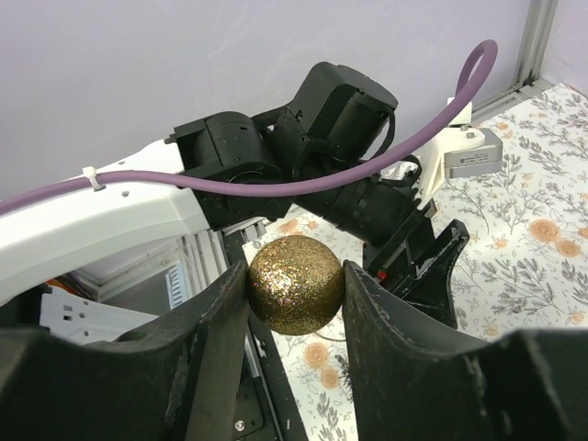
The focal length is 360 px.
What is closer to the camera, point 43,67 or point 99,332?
point 99,332

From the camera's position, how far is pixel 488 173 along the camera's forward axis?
0.27 m

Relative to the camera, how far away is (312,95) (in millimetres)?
260

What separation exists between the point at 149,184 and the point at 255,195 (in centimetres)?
7.6

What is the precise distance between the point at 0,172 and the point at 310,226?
0.50 metres

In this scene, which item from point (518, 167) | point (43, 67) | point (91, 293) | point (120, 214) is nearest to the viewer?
point (120, 214)

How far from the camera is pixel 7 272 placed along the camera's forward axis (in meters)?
0.24

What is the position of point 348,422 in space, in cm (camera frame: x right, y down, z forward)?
(0.9, 3.7, 6.6)

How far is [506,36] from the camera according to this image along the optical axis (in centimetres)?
66.5

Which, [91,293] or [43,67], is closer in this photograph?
[43,67]

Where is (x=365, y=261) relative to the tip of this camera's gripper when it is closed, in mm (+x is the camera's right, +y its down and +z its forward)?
(65, 15, 189)

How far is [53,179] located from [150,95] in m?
0.21

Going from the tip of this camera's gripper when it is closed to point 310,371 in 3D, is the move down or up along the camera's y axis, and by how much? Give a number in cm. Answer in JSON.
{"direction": "down", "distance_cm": 20.5}

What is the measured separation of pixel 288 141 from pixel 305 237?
158mm

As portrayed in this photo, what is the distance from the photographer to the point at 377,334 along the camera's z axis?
2.90 inches

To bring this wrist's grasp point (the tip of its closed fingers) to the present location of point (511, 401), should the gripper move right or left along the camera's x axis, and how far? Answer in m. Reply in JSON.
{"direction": "right", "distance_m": 0.020}

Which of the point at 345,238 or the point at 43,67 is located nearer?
the point at 43,67

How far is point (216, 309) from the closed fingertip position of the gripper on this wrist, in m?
0.06

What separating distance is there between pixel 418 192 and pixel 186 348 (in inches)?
11.14

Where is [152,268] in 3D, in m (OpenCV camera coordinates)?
(-0.302, 0.092, 0.743)

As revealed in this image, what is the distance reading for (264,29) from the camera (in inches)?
20.07

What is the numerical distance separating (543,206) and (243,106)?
514 mm

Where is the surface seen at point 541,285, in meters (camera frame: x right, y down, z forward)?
(0.353, 0.088, 0.515)

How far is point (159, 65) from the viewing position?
1.627ft

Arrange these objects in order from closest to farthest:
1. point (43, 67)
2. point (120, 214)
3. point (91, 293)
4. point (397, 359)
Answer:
1. point (397, 359)
2. point (120, 214)
3. point (43, 67)
4. point (91, 293)

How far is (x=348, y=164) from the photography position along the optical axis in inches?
11.29

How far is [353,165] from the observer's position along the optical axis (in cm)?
28.8
